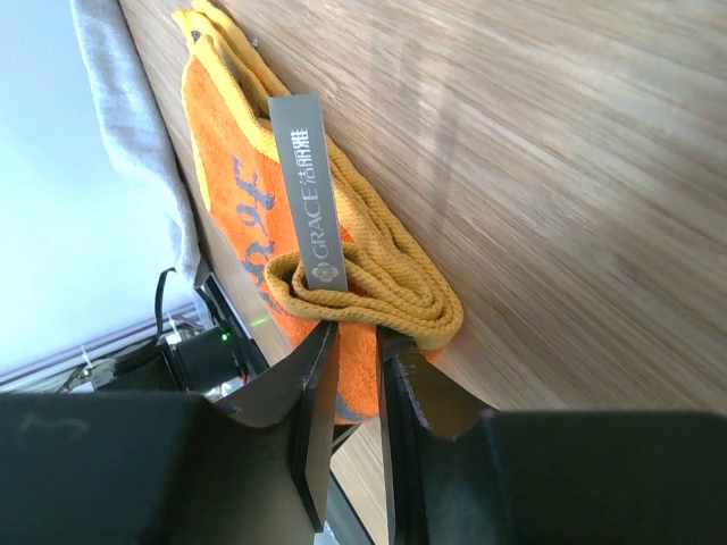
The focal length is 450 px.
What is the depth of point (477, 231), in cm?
11.6
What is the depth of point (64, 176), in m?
0.584
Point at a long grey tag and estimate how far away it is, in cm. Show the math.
Position in the image: (304, 186)
Edges: (288, 197), (333, 190)
Apparent size = sqrt((333 - 288)^2 + (197 - 190)^2) = 46 px
Real size ≈ 1.1 cm
Depth = focal length * real size / apparent size = 450 * 1.1 / 46 = 10.8 cm
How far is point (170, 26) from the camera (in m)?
0.301
